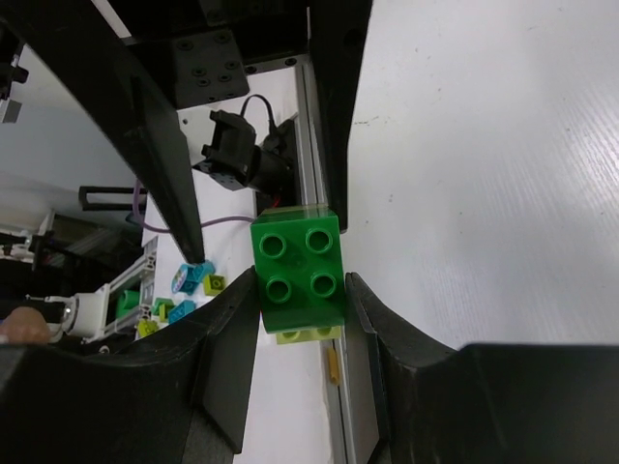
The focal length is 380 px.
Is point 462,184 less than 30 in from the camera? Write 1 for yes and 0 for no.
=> 1
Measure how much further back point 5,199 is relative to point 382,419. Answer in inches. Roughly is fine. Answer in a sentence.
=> The gap is 90 in.
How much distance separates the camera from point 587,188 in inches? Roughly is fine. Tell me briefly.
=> Depth: 12 in.
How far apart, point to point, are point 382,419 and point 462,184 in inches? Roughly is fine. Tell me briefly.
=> Roughly 14 in.
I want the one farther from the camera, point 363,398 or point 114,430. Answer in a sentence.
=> Point 363,398 is further away.
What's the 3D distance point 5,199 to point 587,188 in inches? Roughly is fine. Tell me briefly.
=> Just about 118 in.
